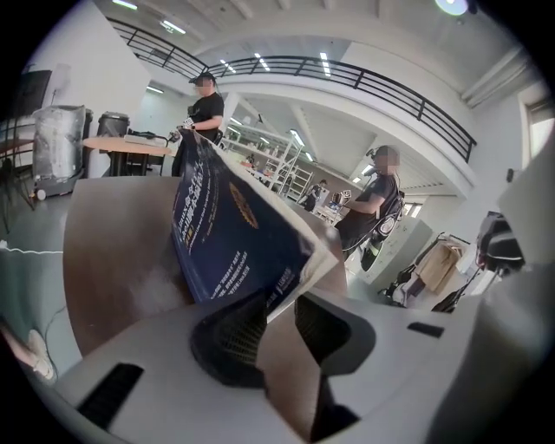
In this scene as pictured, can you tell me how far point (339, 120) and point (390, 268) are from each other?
128.30 inches

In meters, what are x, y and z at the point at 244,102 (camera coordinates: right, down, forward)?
(-1.048, -3.520, 2.996)

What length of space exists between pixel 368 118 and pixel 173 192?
8.404 ft

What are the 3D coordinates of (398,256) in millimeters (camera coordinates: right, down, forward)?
(2278, 666, 1982)

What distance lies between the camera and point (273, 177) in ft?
7.74

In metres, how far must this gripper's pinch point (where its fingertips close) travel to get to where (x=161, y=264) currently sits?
0.23

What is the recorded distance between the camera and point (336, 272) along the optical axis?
41.4 centimetres

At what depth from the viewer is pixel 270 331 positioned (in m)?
0.17

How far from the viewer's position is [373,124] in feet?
4.87

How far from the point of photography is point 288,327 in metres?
0.18

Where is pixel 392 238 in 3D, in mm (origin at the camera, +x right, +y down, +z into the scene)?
(2469, 358, 2367)

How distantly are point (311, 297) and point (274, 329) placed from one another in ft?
0.52

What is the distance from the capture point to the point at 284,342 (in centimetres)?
15.9

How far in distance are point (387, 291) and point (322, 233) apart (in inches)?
85.46

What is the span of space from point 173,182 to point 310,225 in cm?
72.1

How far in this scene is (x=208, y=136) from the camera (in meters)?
1.21

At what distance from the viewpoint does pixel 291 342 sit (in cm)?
16.1

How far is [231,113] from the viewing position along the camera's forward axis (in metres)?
2.53

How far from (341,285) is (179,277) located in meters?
0.41
